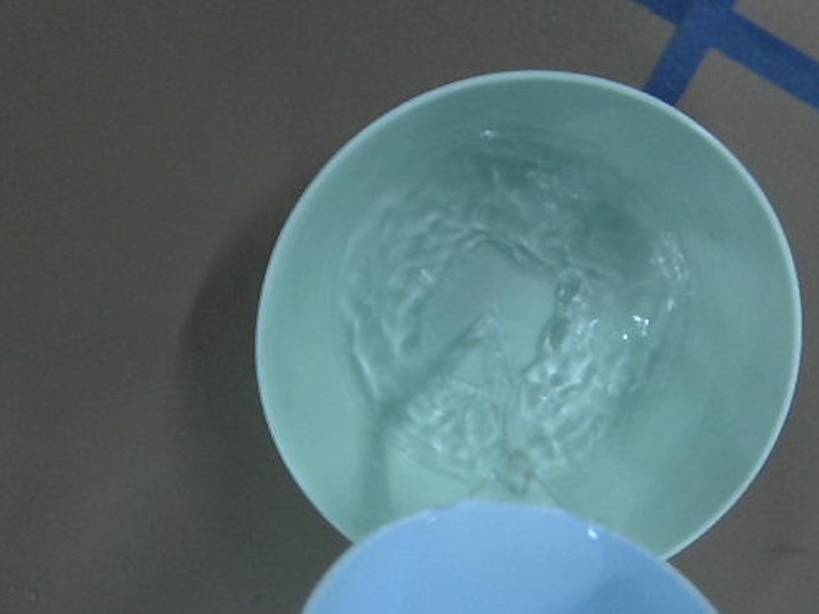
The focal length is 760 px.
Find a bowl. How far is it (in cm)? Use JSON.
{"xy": [531, 287], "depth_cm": 20.6}
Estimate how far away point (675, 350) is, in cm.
20.3
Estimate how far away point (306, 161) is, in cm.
20.3
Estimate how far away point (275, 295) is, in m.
0.166
